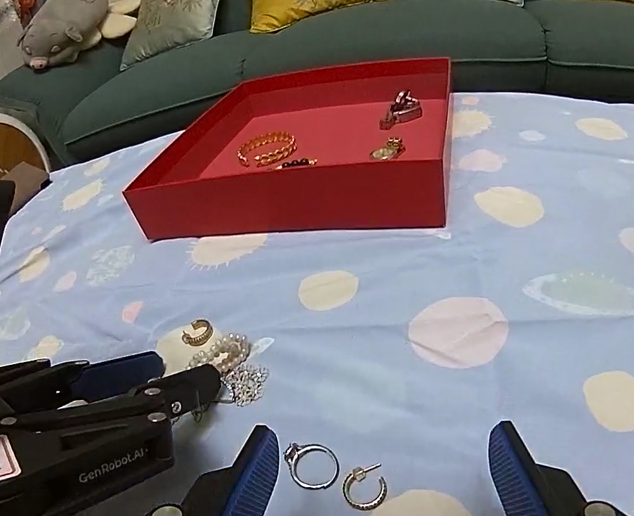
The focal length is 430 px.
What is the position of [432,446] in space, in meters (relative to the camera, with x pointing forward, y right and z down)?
(0.159, 0.046, 0.076)

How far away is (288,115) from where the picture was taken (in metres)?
0.482

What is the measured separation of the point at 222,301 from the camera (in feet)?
0.860

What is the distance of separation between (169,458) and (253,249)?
0.180 m

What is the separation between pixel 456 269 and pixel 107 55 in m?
1.654

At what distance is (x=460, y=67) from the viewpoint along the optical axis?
84.0cm

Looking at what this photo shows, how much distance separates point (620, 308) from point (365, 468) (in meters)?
0.152

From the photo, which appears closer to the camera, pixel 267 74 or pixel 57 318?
pixel 57 318

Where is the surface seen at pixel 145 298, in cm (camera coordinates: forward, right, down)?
(28.7, -12.1, 2.5)

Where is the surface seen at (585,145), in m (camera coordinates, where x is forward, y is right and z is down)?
(0.307, 0.221, -0.103)

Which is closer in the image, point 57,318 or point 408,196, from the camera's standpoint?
point 408,196

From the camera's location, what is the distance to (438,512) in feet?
0.447

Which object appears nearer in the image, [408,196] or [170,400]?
[170,400]

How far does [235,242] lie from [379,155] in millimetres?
133

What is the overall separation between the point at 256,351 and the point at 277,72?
35.22 inches

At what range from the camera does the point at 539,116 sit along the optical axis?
361 millimetres

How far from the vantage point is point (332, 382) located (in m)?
0.196

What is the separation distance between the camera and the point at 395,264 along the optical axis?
0.248 meters

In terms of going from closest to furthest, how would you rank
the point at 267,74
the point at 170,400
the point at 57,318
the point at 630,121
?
the point at 170,400 → the point at 57,318 → the point at 630,121 → the point at 267,74

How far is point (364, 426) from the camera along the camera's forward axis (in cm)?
17.5

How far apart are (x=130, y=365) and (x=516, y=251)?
223mm

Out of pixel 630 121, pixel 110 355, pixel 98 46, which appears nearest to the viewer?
pixel 110 355

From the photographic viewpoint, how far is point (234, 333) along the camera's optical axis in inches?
9.38
